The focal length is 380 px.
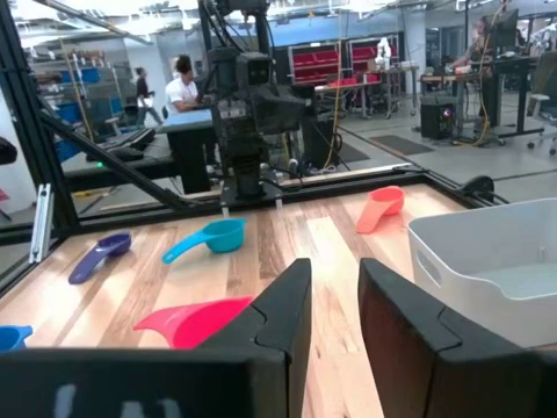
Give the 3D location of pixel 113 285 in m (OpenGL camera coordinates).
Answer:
(-0.231, -0.107, -0.537)

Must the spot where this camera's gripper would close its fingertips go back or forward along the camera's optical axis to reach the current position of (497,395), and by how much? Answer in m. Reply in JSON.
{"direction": "back", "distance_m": 0.065}

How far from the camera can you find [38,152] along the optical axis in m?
0.713

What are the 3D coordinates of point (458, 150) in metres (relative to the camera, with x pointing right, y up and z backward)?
(2.077, 0.674, -4.193)

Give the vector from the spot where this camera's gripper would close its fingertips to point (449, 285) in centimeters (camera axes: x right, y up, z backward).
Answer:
(13.0, -4.6, -20.4)

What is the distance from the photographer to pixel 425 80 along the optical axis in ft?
14.767

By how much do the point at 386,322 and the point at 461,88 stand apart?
501.5 cm

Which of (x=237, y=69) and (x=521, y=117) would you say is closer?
(x=237, y=69)

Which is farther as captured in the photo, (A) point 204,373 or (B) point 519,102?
(B) point 519,102

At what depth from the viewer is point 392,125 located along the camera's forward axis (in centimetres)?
500.5

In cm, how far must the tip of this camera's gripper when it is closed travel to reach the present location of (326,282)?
36.6

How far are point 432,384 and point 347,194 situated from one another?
2.422 feet

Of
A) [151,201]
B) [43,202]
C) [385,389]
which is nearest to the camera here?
[385,389]

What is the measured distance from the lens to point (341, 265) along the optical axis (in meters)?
0.501

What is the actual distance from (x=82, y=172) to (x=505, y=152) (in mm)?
4110

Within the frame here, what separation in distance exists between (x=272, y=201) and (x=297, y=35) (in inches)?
171.89

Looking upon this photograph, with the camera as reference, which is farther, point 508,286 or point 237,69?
point 237,69

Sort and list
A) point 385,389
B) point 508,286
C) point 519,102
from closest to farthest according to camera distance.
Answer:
1. point 385,389
2. point 508,286
3. point 519,102

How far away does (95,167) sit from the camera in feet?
3.614

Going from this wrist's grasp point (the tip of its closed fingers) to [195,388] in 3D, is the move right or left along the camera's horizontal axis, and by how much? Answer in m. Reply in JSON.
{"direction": "left", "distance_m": 0.024}

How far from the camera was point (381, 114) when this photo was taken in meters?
4.917

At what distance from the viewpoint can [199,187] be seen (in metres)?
1.121

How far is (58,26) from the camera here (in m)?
4.085

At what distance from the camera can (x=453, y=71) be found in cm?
435.8

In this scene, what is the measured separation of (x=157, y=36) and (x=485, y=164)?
3713mm

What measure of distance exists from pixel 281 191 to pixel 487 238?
442 mm

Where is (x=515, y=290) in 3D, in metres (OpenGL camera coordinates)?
(0.256, -0.088, -0.388)
